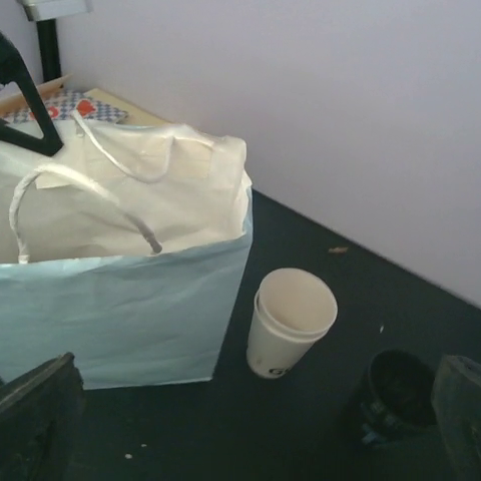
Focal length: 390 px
Reading this photo right to left, which comes first, the white handle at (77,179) or the cup? -> the cup
Swinging the camera right or left: which one points it more away from the white handle? -> right
If objects were handed over in order from the top of the image to the bottom, which of the white handle or the cup would be handed over first? -> the white handle
Reading the camera's view from left to right, is the gripper reached before the cup? -> yes
